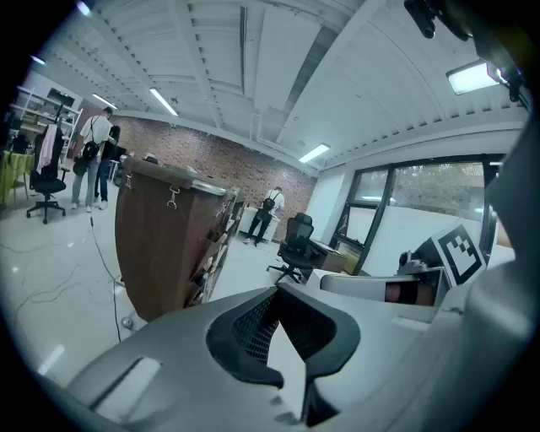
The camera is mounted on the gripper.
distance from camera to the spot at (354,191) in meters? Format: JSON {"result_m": 2.61}
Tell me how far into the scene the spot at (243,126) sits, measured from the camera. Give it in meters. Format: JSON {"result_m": 3.01}
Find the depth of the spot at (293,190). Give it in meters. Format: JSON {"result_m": 3.78}
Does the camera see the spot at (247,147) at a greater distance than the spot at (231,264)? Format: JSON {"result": true}
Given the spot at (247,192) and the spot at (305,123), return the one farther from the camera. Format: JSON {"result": "spot at (247,192)"}
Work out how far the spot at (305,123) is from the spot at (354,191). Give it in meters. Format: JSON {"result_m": 1.84}
